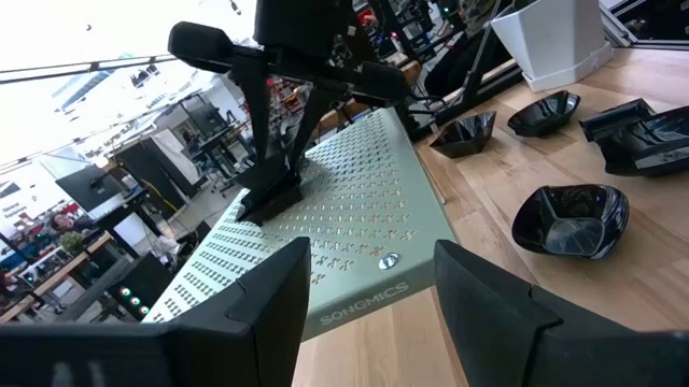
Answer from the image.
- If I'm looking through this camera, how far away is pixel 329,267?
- Roughly 0.186 meters.
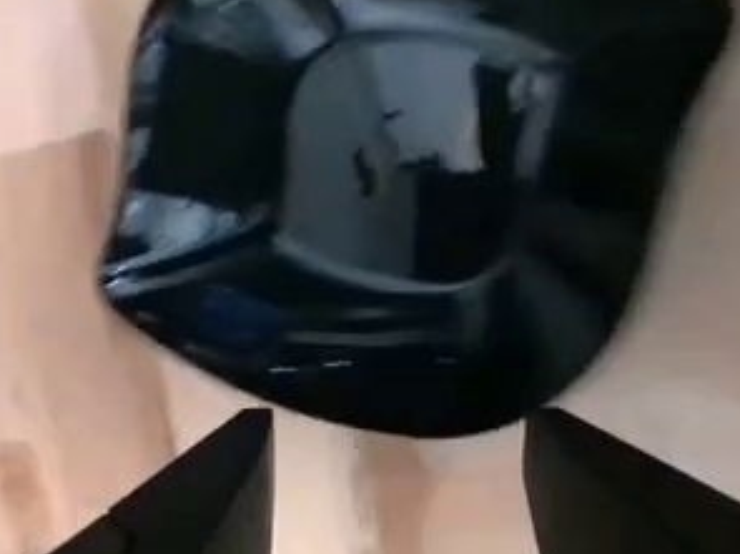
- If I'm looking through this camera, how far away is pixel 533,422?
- Roughly 0.106 meters.
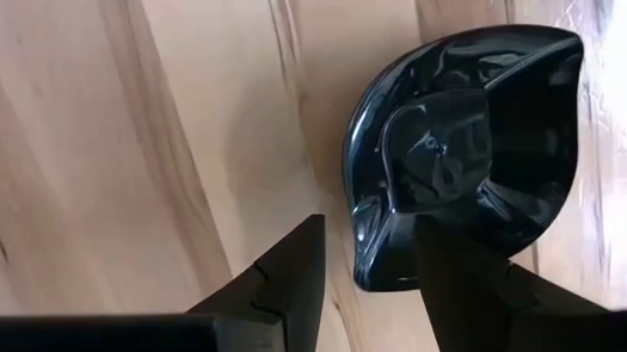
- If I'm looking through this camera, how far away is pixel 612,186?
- Roughly 0.178 meters.
